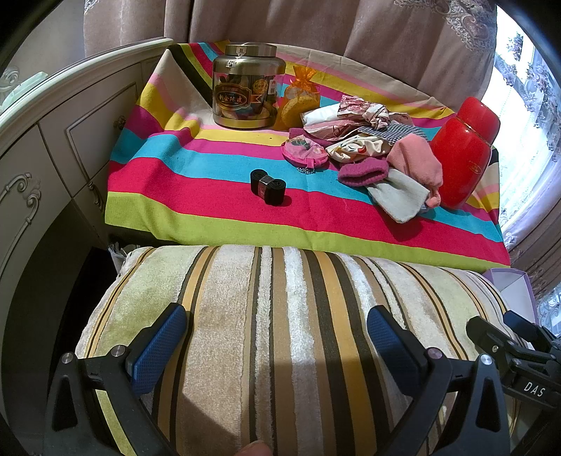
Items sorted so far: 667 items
How far apart are the jar seen at (245, 91) and the spot at (390, 255) in real space, point to point? Answer in a sentence.
The actual distance between the jar seen at (245, 91) and the spot at (390, 255) is close to 343 mm.

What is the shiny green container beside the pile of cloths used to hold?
The shiny container beside the pile of cloths is red, not green, and its contents can't be seen.

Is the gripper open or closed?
Open.

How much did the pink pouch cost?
Can't tell from the photo.

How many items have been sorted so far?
So far, 667 items have been sorted.

Depth check: which is nearer the camera, the jar seen at (245, 91) or the striped tablecloth seen at (210, 196)? Answer in a sentence.
Of the two, the jar seen at (245, 91) and the striped tablecloth seen at (210, 196), the one nearest the camera is the striped tablecloth.

